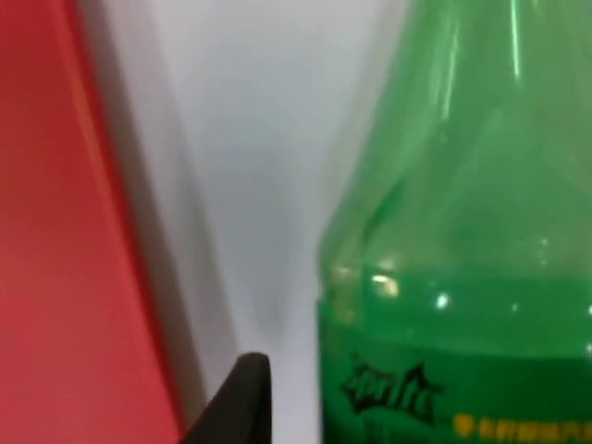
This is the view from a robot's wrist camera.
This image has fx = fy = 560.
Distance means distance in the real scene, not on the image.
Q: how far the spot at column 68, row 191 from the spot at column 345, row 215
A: roughly 7 cm
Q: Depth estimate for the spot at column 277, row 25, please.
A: roughly 13 cm
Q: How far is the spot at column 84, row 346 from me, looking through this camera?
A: roughly 14 cm
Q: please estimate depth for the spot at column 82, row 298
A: roughly 14 cm
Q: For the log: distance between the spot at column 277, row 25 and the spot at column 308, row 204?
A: roughly 4 cm
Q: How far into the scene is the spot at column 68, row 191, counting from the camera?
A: roughly 14 cm
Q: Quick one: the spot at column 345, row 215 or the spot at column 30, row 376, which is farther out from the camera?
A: the spot at column 30, row 376
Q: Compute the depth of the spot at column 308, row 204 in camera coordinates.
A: roughly 13 cm
